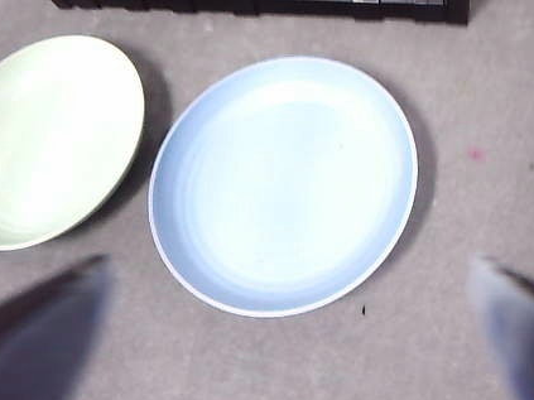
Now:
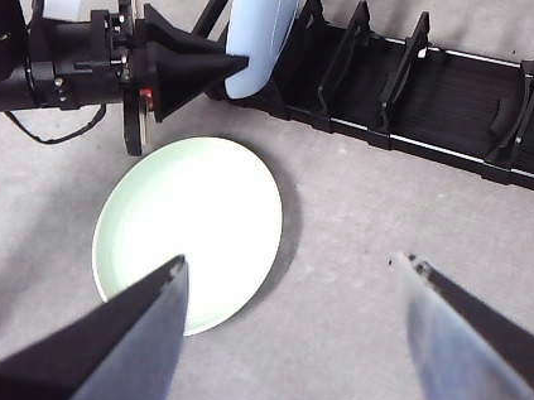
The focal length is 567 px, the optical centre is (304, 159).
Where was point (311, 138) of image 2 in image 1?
[173, 23]
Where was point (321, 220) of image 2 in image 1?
[192, 99]
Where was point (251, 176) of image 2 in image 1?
[110, 68]
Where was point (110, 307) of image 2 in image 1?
on the gripper
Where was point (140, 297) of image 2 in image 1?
on the gripper
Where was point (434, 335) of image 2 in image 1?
on the gripper
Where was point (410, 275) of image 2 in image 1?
on the gripper
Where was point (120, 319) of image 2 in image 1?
on the gripper
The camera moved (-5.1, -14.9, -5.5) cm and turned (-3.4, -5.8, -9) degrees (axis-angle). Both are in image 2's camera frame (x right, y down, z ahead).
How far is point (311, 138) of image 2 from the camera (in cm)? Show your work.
In image 1: (173, 23)
Lens distortion: small
Corrected for the turn = (173, 23) rotated by (3.4, 5.8, 9) degrees = (256, -25)
Disparity in y = -25 − 138 = -163 px
Pixels from centre = -25 − 159 = -184 px
Depth = (focal length × move down − pixels from centre × move ahead) / disparity = (567 × (-14.9) − (-184) × (-5.5)) / (-163) = (-8448.3 − 1012) / (-163) = -9460.3 / (-163) = 58.0 cm
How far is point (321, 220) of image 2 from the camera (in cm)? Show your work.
In image 1: (192, 99)
Lens distortion: small
Corrected for the turn = (192, 99) rotated by (3.4, 5.8, 9) degrees = (263, 54)
Disparity in y = 54 − 220 = -166 px
Pixels from centre = 54 − 159 = -105 px
Depth = (focal length × move down − pixels from centre × move ahead) / disparity = (567 × (-14.9) − (-105) × (-5.5)) / (-166) = (-8448.3 − 577.5) / (-166) = -9025.8 / (-166) = 54.4 cm
